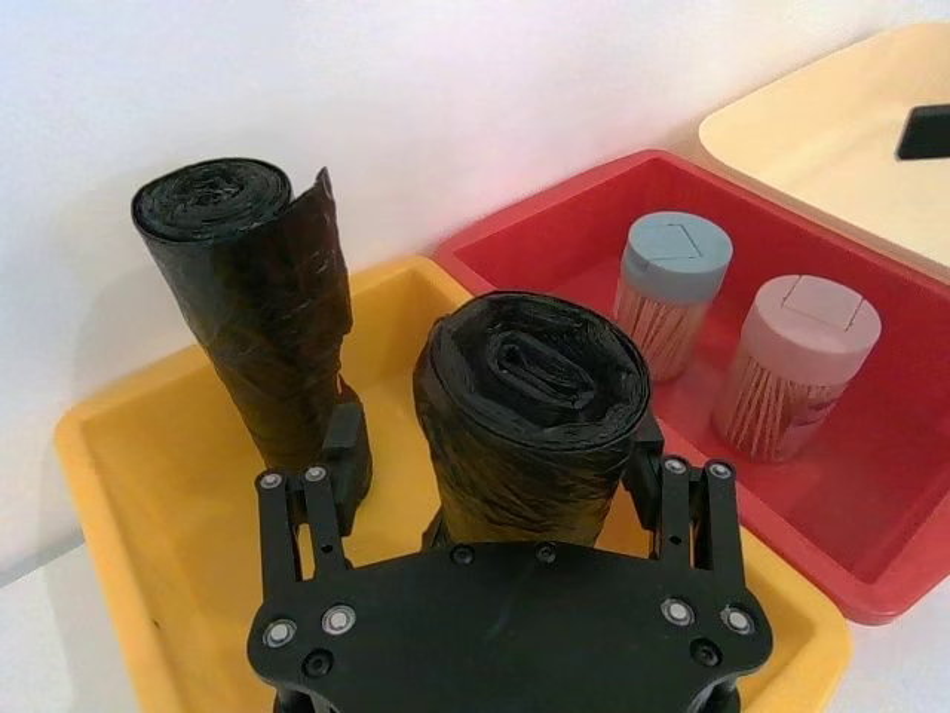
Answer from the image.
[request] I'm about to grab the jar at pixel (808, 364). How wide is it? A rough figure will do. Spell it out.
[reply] five centimetres
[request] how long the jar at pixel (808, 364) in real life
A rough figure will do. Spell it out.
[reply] nine centimetres
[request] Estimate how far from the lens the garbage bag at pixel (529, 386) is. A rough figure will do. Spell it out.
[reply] thirteen centimetres
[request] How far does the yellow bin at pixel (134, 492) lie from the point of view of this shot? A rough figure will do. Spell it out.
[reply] twenty-five centimetres
